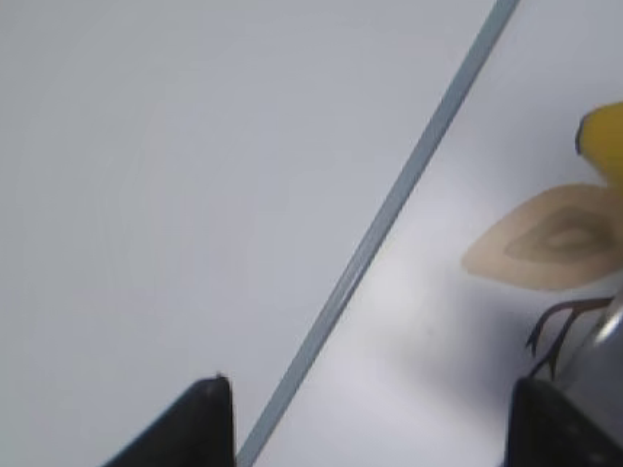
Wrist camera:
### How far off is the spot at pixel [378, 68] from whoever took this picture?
The depth is 29.5 cm.

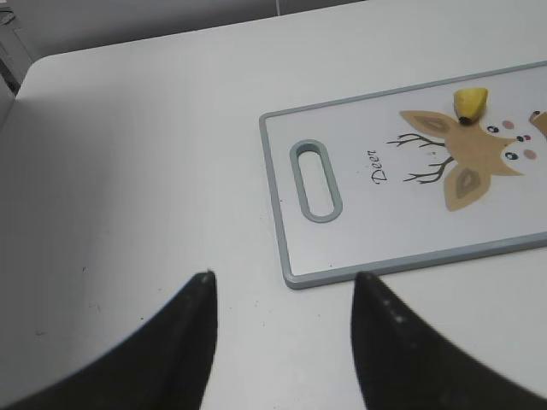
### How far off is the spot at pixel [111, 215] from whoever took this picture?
The depth is 43.1 cm.

